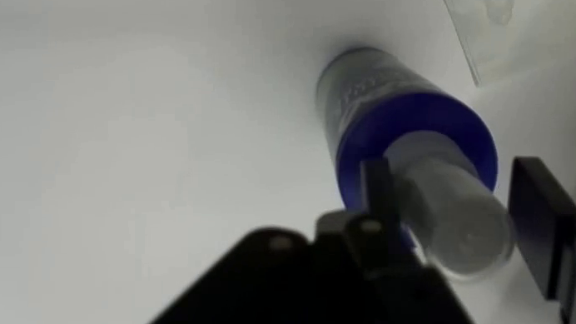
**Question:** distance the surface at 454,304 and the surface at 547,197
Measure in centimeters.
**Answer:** 5

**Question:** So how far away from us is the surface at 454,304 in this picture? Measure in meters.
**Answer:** 0.09

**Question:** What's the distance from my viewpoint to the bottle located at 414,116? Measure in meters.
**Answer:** 0.19

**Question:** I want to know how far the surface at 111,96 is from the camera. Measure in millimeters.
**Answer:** 325

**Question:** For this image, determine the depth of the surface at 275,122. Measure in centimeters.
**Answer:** 33

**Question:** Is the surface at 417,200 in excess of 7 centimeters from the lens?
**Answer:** yes

